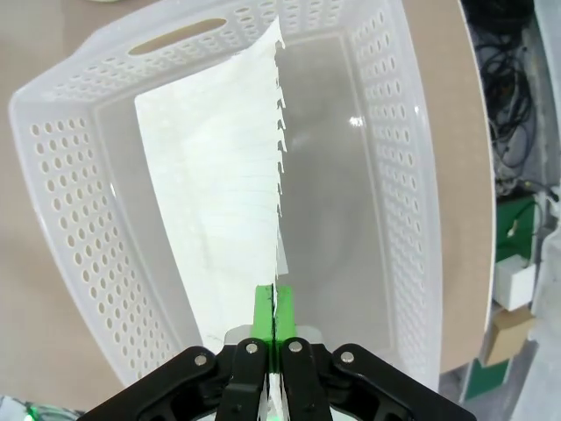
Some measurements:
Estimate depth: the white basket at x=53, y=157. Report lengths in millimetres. 158 mm, roughly.
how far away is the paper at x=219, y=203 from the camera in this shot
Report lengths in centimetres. About 21.6 cm from the camera.
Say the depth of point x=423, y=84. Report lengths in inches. It's roughly 7.5 in from the lens.
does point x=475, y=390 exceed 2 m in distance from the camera No.
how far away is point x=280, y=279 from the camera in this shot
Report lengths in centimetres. About 23.5 cm from the camera.
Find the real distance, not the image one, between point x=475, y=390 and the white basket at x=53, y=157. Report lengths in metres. The distance is about 1.697 m.
